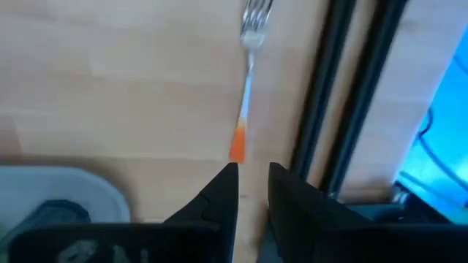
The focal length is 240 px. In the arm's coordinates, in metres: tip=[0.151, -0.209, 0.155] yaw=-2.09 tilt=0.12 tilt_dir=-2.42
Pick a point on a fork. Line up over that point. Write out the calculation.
Fork: pixel (246, 88)
Where the gripper would land: (225, 89)
Error right in the picture ≈ 0.024 m
Error up in the picture ≈ 0.001 m
Picture right, in the arm's axes = (cos(yaw), sin(yaw)) = (cos(-2.09), sin(-2.09)) = (-0.496, -0.868)
Picture up, in the arm's axes = (-sin(yaw), cos(yaw)) = (0.868, -0.496)
Move = error right * picture right + error up * picture up = 0.024 * (-0.496, -0.868) + 0.001 * (0.868, -0.496) = (-0.011, -0.021) m
Target = tip + move = (0.151, -0.209) + (-0.011, -0.021) = (0.140, -0.230) m
Distance to move = sqrt((-0.011)^2 + (-0.021)^2) = 0.024 m
Lined up already (within 0.02 m)? 0.024 >= 0.02, so no
